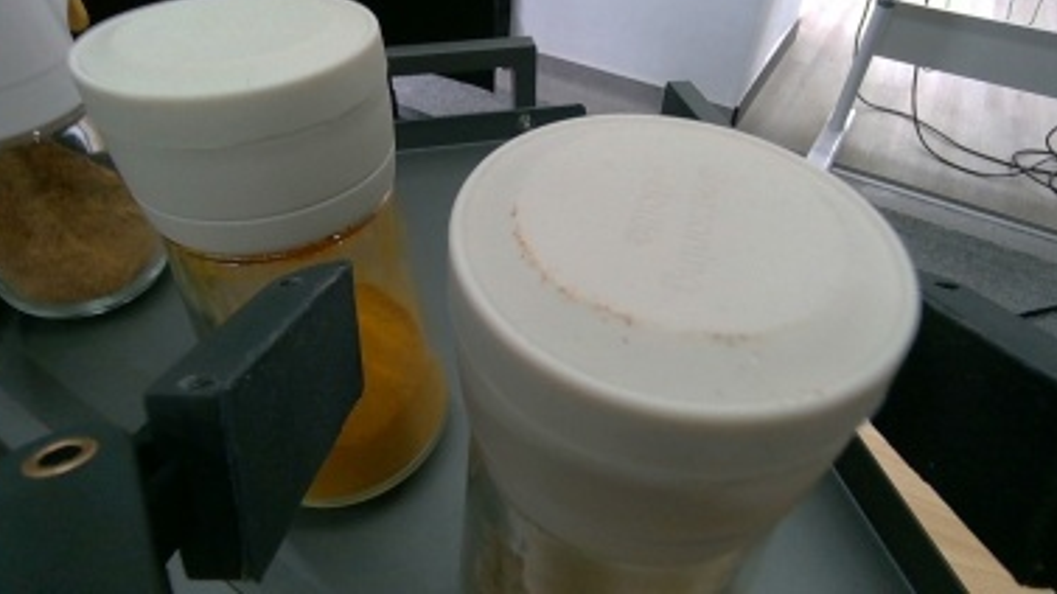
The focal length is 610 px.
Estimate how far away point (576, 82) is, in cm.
217.0
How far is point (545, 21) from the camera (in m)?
2.120
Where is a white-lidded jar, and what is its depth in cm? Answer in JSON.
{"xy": [685, 295], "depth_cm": 7.3}
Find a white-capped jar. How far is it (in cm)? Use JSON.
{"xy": [231, 79], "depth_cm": 9.8}
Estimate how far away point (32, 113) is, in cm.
17.8
